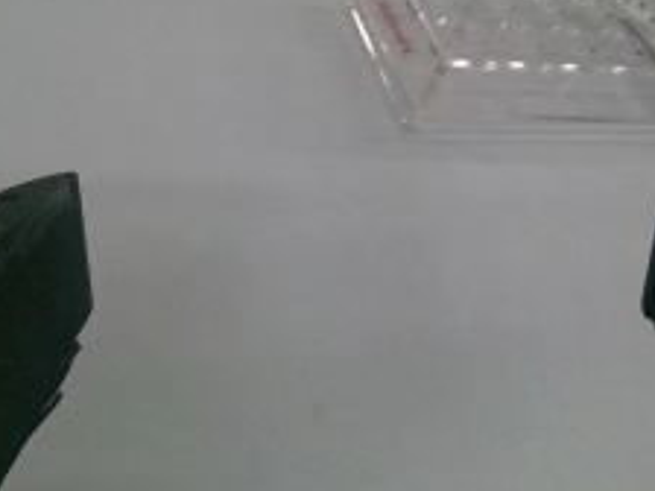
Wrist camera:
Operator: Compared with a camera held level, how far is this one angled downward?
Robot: 51°
